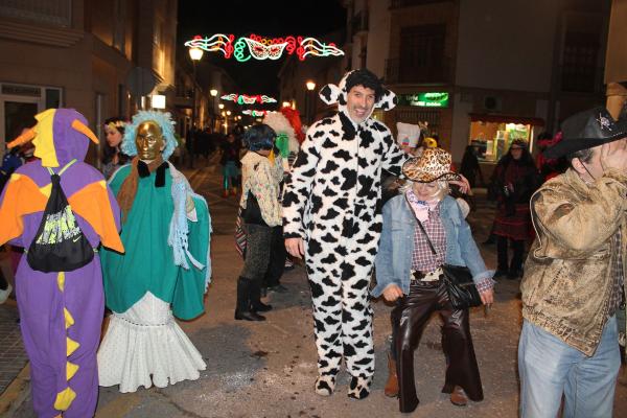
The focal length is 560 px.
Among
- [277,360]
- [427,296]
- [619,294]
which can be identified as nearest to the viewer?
[619,294]

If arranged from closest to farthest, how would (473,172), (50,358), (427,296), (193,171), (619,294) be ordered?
(619,294) → (50,358) → (427,296) → (473,172) → (193,171)

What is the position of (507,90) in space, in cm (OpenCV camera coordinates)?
(938, -574, 2692)

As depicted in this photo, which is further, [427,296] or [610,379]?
[427,296]

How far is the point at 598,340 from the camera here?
2.60 m

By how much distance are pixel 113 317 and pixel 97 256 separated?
0.86 m

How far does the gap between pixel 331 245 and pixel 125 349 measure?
67.4 inches

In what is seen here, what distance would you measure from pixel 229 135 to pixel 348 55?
77.5ft

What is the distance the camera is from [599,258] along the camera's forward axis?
2574 millimetres

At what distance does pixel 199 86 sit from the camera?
53.8 meters

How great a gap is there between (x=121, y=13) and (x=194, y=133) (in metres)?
8.99

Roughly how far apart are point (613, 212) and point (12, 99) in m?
15.0

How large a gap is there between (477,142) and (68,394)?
2589 cm

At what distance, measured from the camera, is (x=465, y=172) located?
19562 millimetres

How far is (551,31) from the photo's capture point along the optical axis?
26.6 m

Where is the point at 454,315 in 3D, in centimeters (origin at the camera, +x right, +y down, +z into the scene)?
(99, 75, 393)

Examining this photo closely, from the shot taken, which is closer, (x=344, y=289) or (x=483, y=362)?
(x=344, y=289)

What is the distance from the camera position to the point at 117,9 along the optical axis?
1891 centimetres

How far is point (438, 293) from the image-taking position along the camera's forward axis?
12.7 ft

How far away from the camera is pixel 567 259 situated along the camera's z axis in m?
2.58

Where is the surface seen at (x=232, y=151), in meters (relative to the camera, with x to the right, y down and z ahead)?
(-2.34, -1.68, 16.11)

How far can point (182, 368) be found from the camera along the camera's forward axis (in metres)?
4.27

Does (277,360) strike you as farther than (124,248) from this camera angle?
Yes
